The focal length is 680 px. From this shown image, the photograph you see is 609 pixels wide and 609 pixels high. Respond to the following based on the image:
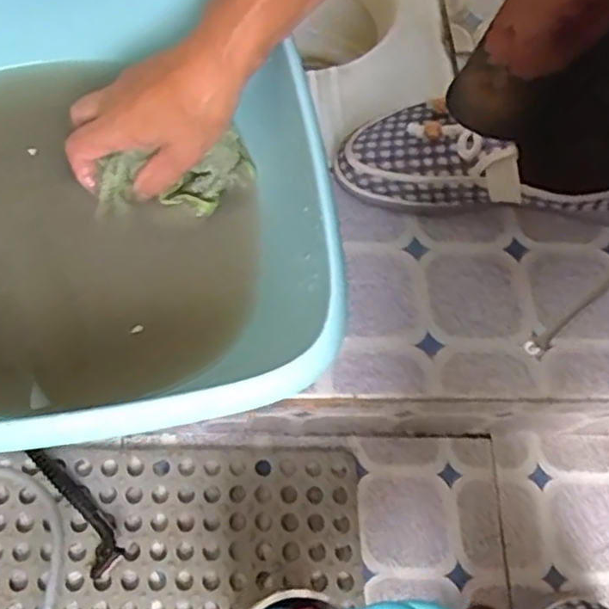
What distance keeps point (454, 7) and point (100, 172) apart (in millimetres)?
364

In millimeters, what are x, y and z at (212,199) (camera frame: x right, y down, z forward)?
(-65, -73, 466)

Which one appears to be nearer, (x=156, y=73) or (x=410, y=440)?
(x=156, y=73)

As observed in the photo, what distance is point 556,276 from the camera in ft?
1.710

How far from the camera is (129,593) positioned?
0.492 metres

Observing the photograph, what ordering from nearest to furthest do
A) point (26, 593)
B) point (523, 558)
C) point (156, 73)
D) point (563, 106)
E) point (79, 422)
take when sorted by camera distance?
point (79, 422) < point (563, 106) < point (156, 73) < point (26, 593) < point (523, 558)

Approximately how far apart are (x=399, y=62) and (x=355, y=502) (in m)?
0.380

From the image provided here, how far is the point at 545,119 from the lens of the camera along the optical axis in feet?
1.207

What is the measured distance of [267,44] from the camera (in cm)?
40.5

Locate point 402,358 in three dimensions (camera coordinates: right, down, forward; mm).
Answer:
(66, 36, 475)

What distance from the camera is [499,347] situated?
1.624ft

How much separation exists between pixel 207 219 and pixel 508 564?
353 millimetres

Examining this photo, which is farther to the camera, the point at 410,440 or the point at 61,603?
the point at 410,440

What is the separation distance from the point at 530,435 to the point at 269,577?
24.4cm

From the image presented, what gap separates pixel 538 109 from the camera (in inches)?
14.20

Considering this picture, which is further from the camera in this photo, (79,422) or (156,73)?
(156,73)

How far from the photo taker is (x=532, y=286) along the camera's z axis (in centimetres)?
51.7

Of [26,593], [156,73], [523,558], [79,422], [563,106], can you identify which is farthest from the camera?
[523,558]

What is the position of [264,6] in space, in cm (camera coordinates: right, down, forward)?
(-2.3, -17.0, 38.3)

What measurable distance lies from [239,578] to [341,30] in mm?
515

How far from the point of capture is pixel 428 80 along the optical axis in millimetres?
628

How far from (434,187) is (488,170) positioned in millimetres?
37

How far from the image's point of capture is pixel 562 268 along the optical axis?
52.3 centimetres
